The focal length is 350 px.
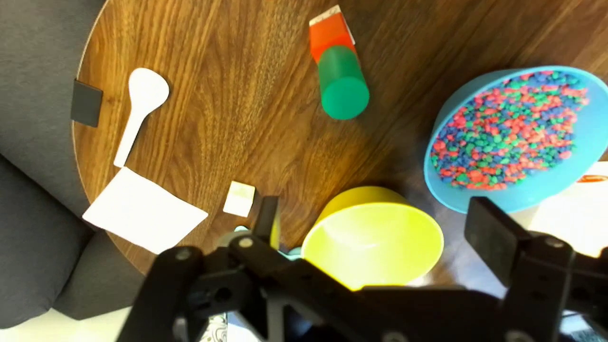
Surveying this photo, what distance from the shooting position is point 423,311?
0.288ft

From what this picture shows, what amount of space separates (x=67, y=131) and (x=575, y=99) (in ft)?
4.339

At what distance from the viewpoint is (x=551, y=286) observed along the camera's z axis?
0.088m

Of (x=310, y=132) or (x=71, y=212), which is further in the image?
(x=71, y=212)

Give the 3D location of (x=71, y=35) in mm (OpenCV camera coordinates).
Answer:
(-638, -373, 949)

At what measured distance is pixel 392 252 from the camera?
495 millimetres

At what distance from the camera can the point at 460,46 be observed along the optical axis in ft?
1.114

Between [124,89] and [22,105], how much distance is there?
0.999 meters

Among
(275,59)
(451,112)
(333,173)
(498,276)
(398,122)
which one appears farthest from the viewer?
(333,173)

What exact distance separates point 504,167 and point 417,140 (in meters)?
0.096

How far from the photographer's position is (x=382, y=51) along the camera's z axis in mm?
341

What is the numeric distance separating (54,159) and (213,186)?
1.086 metres

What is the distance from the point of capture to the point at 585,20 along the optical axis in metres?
0.326

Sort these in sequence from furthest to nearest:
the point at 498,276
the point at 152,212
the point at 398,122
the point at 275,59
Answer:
the point at 152,212 → the point at 398,122 → the point at 275,59 → the point at 498,276

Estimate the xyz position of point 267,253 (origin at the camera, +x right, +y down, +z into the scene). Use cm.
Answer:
(-1.2, 2.6, 11.0)

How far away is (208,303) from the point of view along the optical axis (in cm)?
11.3

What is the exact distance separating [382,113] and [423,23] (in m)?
0.098

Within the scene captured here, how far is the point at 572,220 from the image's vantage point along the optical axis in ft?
1.593

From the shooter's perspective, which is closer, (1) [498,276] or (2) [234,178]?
(1) [498,276]

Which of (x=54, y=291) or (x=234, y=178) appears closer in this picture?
(x=234, y=178)

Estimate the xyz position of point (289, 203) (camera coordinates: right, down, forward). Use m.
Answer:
(-0.022, 0.041, 0.470)

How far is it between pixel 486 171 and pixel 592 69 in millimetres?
142

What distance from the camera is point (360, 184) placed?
1.474ft
